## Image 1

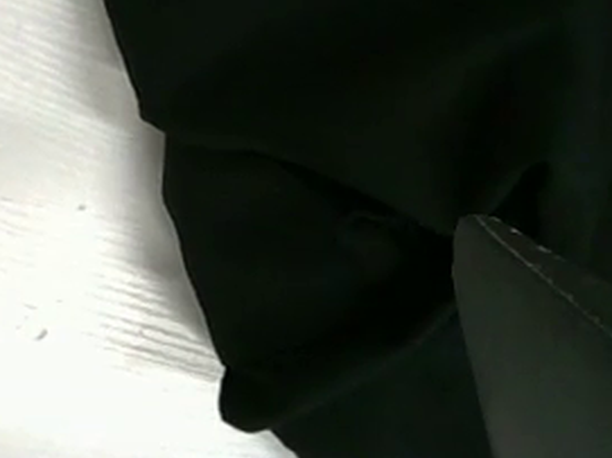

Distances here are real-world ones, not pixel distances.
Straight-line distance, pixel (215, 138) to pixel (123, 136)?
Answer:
~4.8 centimetres
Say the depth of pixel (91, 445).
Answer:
~31.1 centimetres
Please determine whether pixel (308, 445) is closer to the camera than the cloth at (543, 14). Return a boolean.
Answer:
false
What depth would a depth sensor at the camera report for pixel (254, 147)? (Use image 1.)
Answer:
~24.1 centimetres
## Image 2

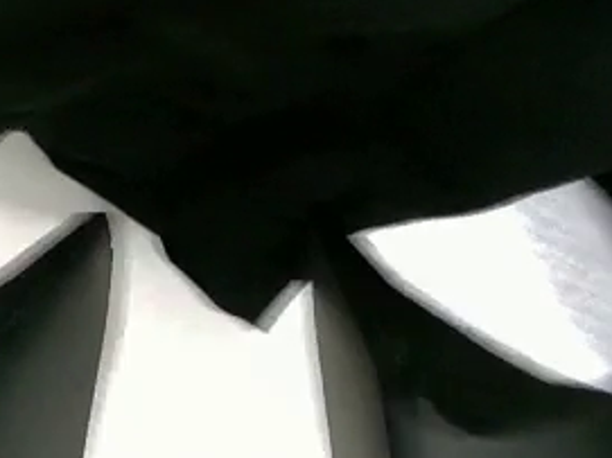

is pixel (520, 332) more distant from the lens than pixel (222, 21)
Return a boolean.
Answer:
true
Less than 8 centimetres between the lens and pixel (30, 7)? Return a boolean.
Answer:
false
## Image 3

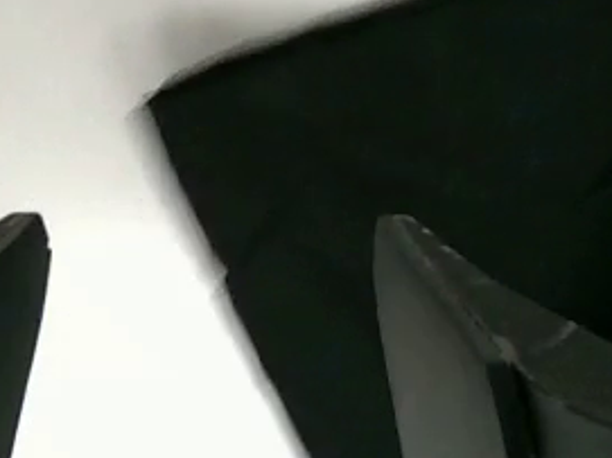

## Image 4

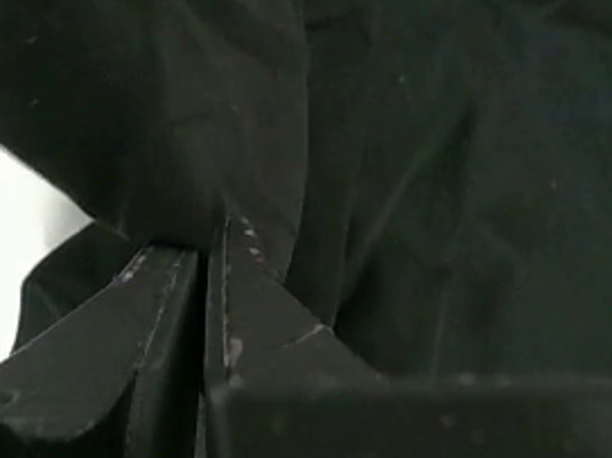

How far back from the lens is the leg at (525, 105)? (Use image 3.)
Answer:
~24.8 centimetres
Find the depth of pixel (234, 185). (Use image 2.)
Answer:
~15.0 centimetres
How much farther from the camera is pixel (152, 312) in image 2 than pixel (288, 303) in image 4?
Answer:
6.3 centimetres
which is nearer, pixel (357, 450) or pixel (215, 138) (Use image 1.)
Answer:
pixel (215, 138)
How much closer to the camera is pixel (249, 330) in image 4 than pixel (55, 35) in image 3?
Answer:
14.9 centimetres
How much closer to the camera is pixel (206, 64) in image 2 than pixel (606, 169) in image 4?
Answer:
18.7 centimetres
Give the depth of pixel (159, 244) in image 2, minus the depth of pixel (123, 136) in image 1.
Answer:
-11.6 centimetres
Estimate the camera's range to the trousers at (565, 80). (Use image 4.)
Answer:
~32.2 centimetres
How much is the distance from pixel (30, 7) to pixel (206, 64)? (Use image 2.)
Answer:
~2.9 centimetres
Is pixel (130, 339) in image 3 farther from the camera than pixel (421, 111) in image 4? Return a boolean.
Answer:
false
